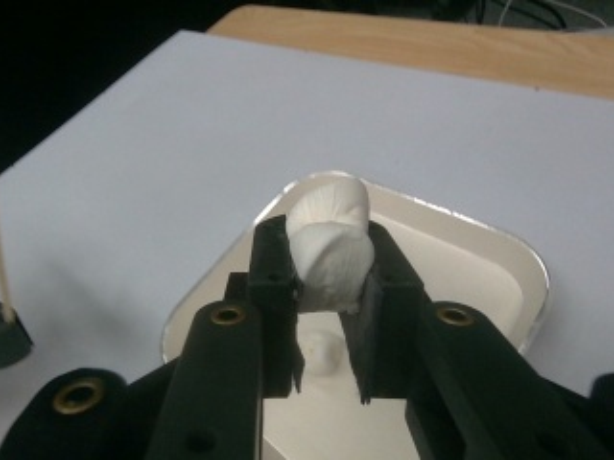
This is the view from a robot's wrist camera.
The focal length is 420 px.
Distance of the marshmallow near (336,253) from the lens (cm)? ~8.5 cm
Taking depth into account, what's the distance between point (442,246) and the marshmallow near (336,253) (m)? ~0.157 m
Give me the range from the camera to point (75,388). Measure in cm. ~5.7 cm
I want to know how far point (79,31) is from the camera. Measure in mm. ~732 mm
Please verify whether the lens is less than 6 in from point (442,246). Nope
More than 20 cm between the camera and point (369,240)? Nope
